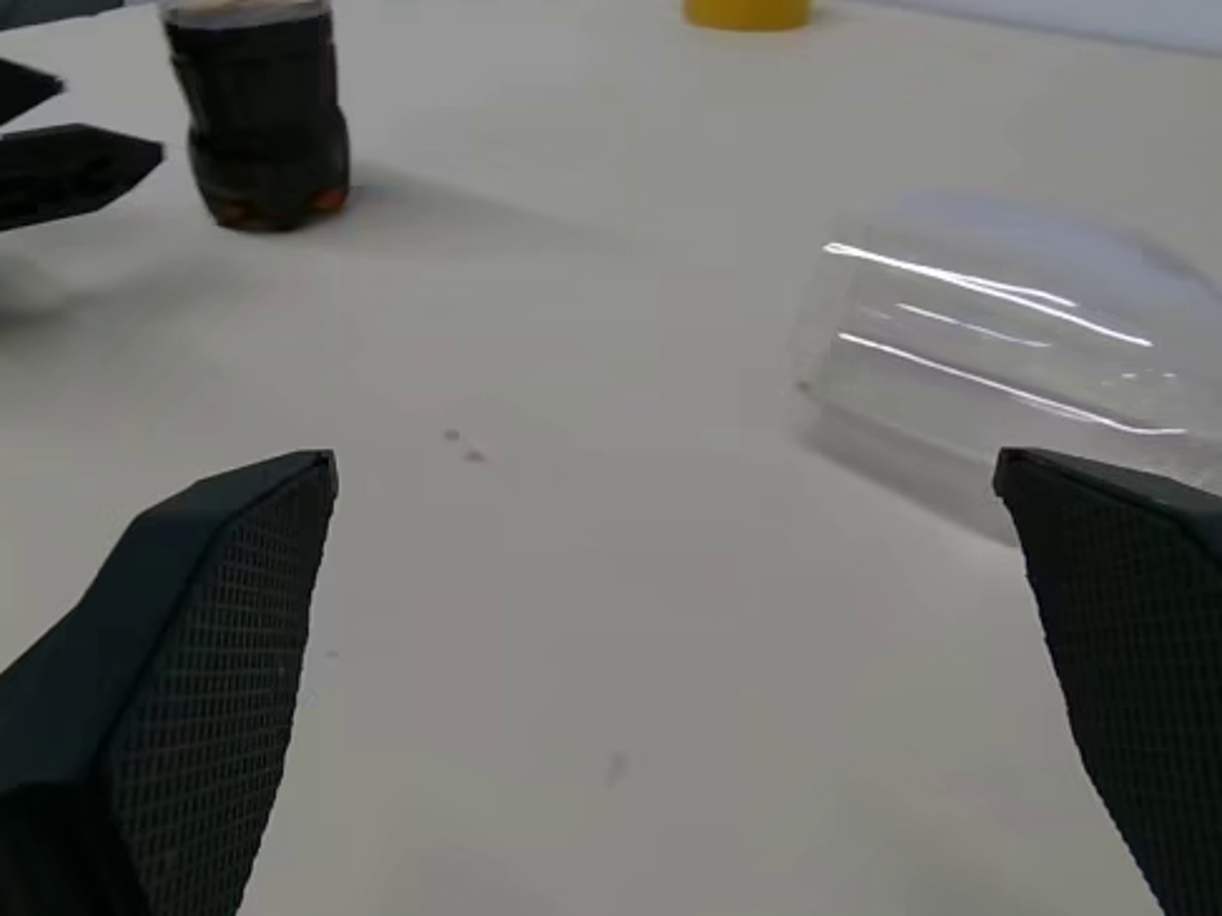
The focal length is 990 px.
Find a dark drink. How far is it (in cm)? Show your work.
Position in the image: (254, 58)
Edge pixels: (194, 122), (338, 103)
Size in the image = √((338 − 194)² + (122 − 103)²) = 145 px
Real size ≈ 5.1 cm
Depth = focal length × real size ÷ size in the image = 990 × 5.1 ÷ 145 = 34.8 cm
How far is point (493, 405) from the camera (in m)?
0.272
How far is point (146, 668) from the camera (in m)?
0.062
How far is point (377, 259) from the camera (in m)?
0.350
